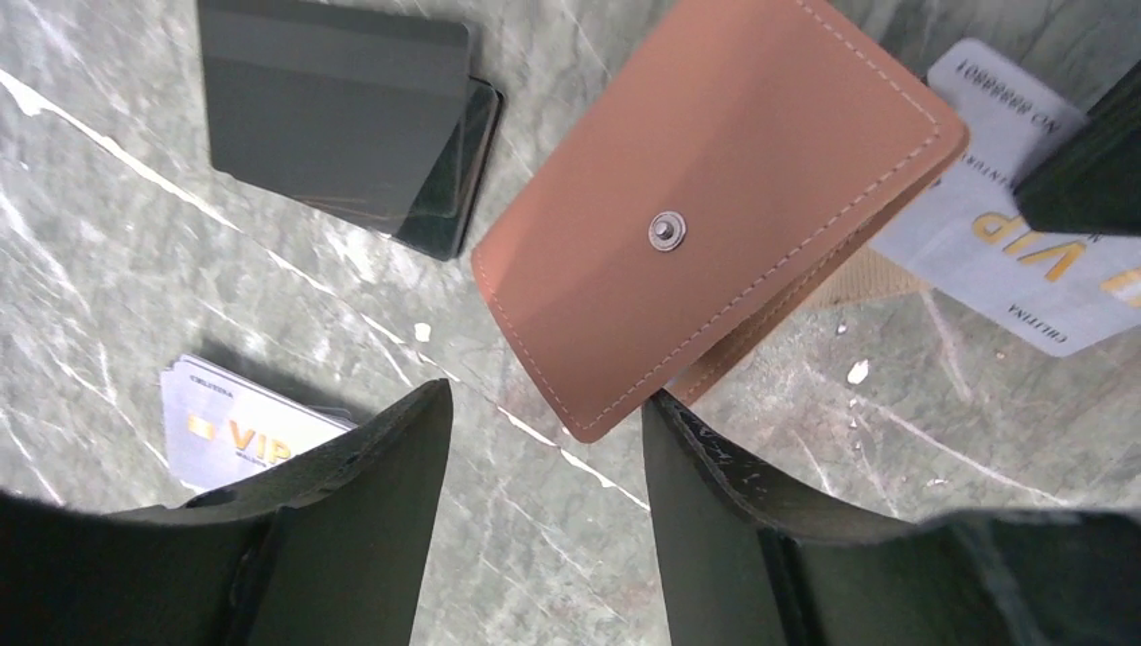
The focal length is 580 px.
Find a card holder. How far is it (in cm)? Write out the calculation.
Pixel: (762, 137)
Edge pixels: (519, 357), (866, 36)
Size in pixels = √((866 − 519)² + (357 − 36)²) = 473 px
Actual size ≈ 10.2 cm
Distance from the camera = focal length × actual size ÷ size in pixels = 580 × 10.2 ÷ 473 = 12.5 cm
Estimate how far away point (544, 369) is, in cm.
14.7
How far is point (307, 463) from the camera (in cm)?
9.0
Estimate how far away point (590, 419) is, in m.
0.141
